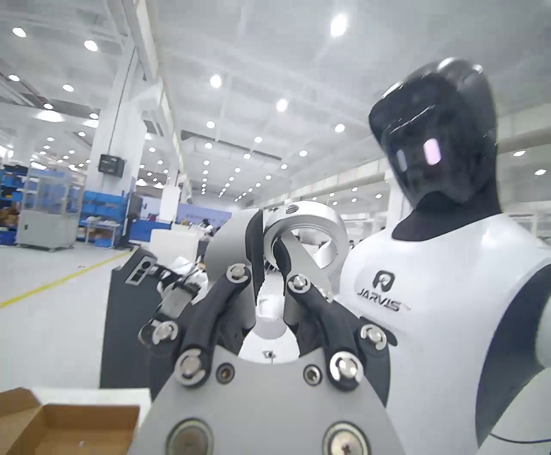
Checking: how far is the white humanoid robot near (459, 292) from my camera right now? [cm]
Roughly 23.5 centimeters from the viewpoint.
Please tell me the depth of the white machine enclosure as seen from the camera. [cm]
It's about 24.2 centimeters away.
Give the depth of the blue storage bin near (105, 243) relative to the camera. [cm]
604.2 centimeters from the camera.
